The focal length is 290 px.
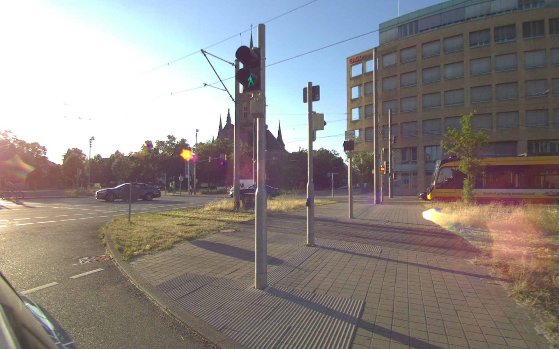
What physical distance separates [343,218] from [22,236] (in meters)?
9.87

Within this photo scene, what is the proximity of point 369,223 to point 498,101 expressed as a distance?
37123mm

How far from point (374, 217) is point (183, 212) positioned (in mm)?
8717

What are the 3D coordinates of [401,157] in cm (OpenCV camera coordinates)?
(1850, -225, 4235)

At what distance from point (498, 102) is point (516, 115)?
2.48m

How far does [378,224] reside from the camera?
9.35m

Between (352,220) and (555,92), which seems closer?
(352,220)

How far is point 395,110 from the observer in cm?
4264

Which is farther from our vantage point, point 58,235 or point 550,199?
point 550,199

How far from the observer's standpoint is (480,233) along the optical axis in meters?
7.74

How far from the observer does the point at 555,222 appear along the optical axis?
8.29 meters

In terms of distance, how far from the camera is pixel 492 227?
8.49 metres

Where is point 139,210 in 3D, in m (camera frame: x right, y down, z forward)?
(-7.46, 1.96, 15.95)

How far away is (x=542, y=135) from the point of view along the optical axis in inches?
1334

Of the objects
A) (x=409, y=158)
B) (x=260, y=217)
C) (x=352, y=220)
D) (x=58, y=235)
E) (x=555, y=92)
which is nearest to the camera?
(x=58, y=235)

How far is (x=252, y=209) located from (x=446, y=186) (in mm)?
15103

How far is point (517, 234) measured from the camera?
747 cm

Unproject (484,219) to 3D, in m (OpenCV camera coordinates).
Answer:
(6.55, 1.41, 9.11)

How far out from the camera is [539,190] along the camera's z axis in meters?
18.5

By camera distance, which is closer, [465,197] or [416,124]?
[465,197]

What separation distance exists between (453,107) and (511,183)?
22.2 meters

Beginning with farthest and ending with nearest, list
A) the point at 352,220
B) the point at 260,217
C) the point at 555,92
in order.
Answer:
the point at 555,92 → the point at 260,217 → the point at 352,220

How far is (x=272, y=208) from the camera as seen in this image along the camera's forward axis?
45.5ft
